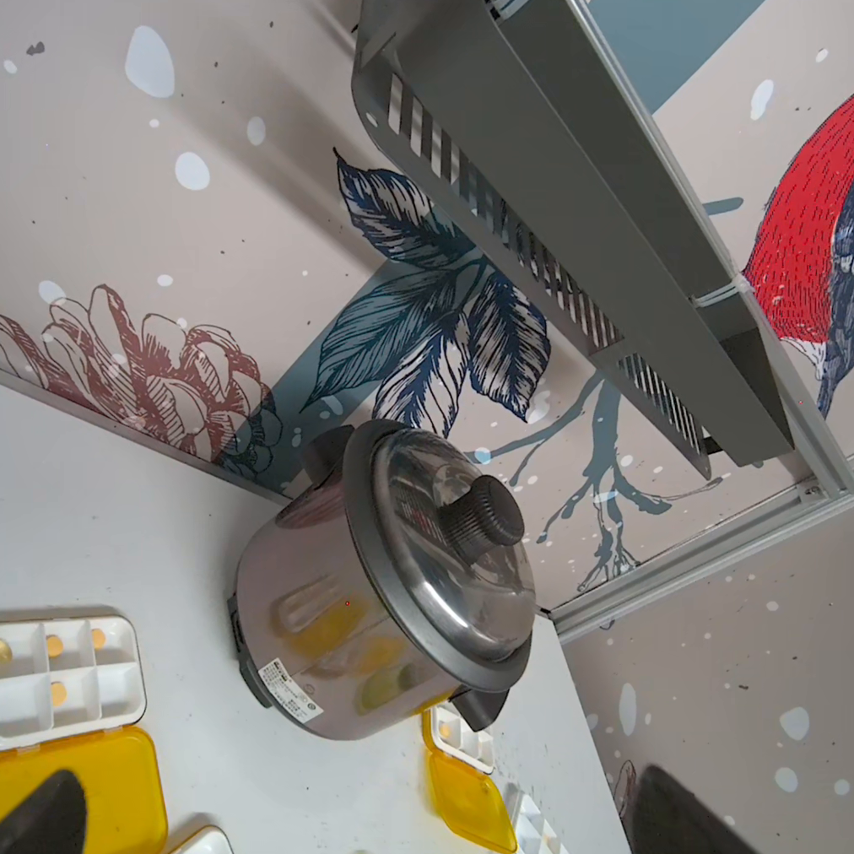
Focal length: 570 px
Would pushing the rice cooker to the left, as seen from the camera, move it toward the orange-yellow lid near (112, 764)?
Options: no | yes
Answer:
yes
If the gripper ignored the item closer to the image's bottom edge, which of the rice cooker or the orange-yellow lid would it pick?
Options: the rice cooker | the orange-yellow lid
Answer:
the rice cooker
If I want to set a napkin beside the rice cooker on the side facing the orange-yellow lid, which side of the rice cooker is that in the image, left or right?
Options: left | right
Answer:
left
